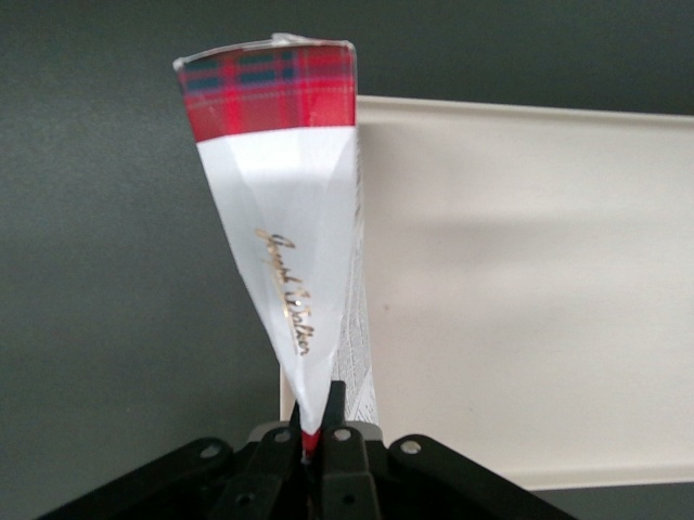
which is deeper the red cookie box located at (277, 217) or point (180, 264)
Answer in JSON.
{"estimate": "point (180, 264)"}
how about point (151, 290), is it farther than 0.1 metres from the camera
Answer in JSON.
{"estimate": true}
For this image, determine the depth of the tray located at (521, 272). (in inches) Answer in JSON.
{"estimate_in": 11.0}
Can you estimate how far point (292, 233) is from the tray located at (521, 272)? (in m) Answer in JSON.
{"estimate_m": 0.209}
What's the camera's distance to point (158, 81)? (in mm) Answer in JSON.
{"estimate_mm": 233}
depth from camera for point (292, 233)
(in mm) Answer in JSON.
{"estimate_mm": 118}
